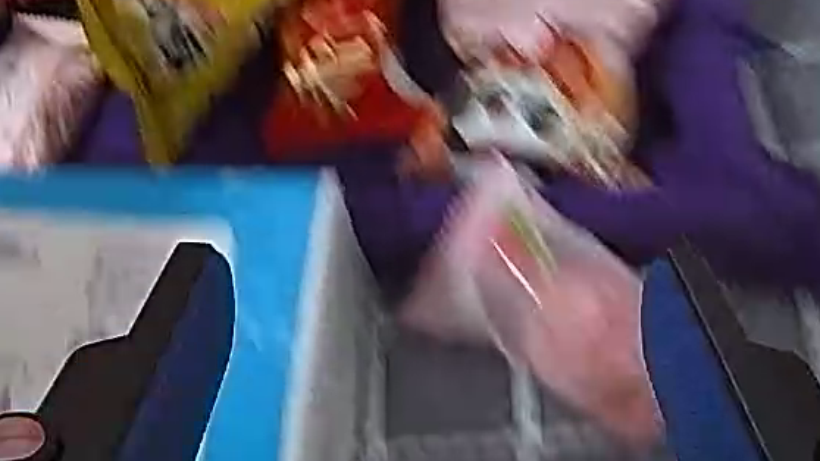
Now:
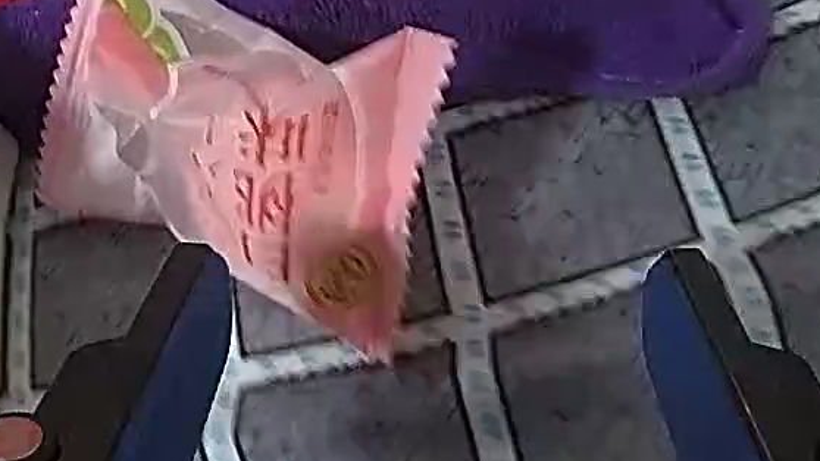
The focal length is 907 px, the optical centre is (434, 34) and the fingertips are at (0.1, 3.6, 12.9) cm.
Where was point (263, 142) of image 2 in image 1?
[601, 321]
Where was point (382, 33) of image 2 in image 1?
[661, 250]
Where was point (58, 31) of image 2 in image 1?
[444, 217]
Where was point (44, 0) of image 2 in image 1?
[435, 194]
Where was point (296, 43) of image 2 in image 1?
[616, 254]
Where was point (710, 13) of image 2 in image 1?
out of view
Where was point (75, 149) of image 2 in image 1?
[440, 294]
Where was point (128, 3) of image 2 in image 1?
[516, 221]
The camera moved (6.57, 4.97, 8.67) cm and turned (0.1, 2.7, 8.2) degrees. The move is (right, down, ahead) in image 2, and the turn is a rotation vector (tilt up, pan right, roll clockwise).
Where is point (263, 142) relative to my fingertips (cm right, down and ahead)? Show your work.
Same point in image 1: (601, 321)
Lens distortion: small
Without the rotation = (601, 321) rotated by (-0.1, -2.7, -8.2) degrees = (596, 297)
Disparity in x = 596 - 263 = 333 px
Pixels from centre = 596 - 434 = 162 px
Depth = (focal length * move right - pixels from centre * move ahead) / disparity = (907 * 6.57 - 162 * 8.67) / 333 = (5958.99 - 1404.54) / 333 = 4554.45 / 333 = 13.7 cm
Right of the camera = (x - centre x) * depth / focal length = (263 - 434) * 13.7 / 907 = -2.6 cm
Down from the camera = (y - centre y) * depth / focal length = (142 - 34) * 13.7 / 907 = 1.6 cm
Offset = (right, down, depth) - fingertips = (-2.6, 1.6, 13.7) - (0.1, 3.6, 12.9) = (-2.7, -2.0, 0.8) cm
Between the fingers? maybe
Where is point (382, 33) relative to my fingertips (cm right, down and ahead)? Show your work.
Same point in image 1: (661, 250)
Lens distortion: small
Without the rotation = (661, 250) rotated by (-0.1, -2.7, -8.2) degrees = (644, 218)
Disparity in x = 644 - 382 = 262 px
Pixels from centre = 644 - 434 = 210 px
Depth = (focal length * move right - pixels from centre * move ahead) / disparity = (907 * 6.57 - 210 * 8.67) / 262 = (5958.99 - 1820.7) / 262 = 4138.29 / 262 = 15.8 cm
Right of the camera = (x - centre x) * depth / focal length = (382 - 434) * 15.8 / 907 = -0.9 cm
Down from the camera = (y - centre y) * depth / focal length = (33 - 34) * 15.8 / 907 = 0.0 cm
Offset = (right, down, depth) - fingertips = (-0.9, 0.0, 15.8) - (0.1, 3.6, 12.9) = (-1.0, -3.6, 2.9) cm
Between the fingers? no
